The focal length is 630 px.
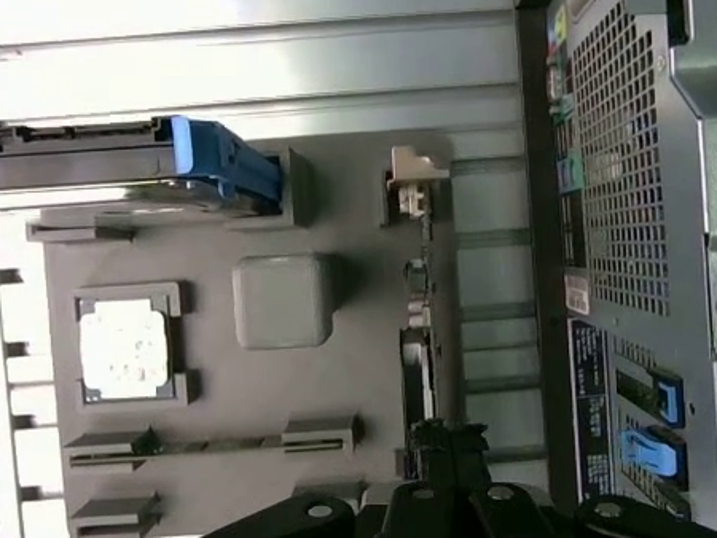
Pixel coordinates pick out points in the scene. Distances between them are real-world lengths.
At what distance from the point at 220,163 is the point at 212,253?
0.153 meters

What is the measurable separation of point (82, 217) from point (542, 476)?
0.268m

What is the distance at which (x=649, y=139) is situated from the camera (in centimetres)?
20.1

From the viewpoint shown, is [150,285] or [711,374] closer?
[711,374]

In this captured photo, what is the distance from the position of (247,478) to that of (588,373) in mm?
189

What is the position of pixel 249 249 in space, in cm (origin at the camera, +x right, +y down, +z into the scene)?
(-5.7, -1.1, 33.8)

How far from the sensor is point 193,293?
342 millimetres

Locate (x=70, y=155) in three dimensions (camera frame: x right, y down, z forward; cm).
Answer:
(-8.4, -3.4, 19.1)

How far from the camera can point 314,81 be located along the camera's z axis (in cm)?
33.9

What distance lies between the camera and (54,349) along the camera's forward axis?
349 millimetres

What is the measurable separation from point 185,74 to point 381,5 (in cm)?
11.2

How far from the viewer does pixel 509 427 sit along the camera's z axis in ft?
1.111

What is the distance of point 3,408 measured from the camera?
14.21 inches

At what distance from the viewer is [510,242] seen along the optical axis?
0.334 metres

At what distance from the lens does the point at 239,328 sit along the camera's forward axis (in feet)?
0.656

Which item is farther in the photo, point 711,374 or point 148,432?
point 148,432

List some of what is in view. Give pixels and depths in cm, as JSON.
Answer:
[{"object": "gpu", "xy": [418, 336], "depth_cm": 26.2}]
